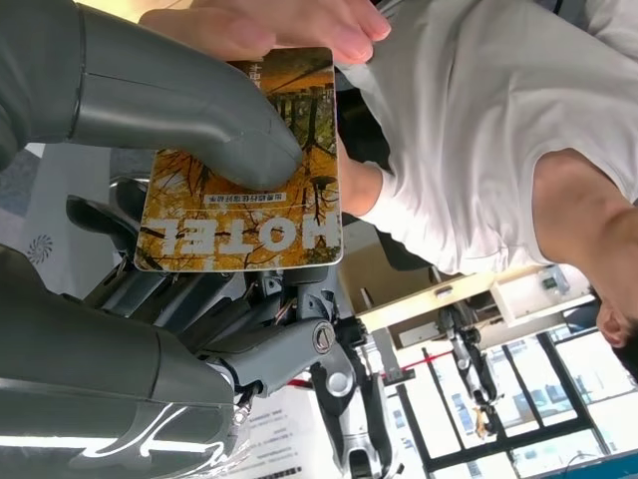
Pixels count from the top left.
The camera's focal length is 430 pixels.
[request] Which is closer: the surface at (626, 43), the surface at (325, 460)?
[reply] The surface at (626, 43) is in front.
[request] Which one is less deep in the scene, the surface at (363, 248) or the surface at (609, 67)?
[reply] Looks like the surface at (609, 67).
[request] The surface at (353, 235) vs the surface at (336, 411): is the first one farther from the camera?
[reply] yes
[request] Guess how far the surface at (485, 398) is from the lens.
[reply] Approximately 3.37 m.
